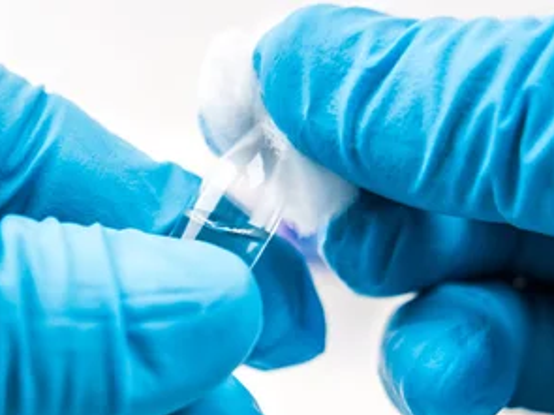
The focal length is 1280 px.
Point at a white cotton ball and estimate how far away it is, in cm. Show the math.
Location: (250, 113)
Edge pixels: (207, 55), (327, 222)
Size in pixels = √((327 - 207)² + (222 - 55)²) = 206 px
Physical size ≈ 2.8 cm
Depth = focal length × physical size / size in pixels = 1280 × 2.8 / 206 = 17.4 cm
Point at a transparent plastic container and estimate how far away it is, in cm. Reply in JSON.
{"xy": [230, 228], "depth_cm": 17.2}
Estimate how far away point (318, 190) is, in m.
0.174
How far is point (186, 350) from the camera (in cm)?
14.8
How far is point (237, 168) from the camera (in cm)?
17.2
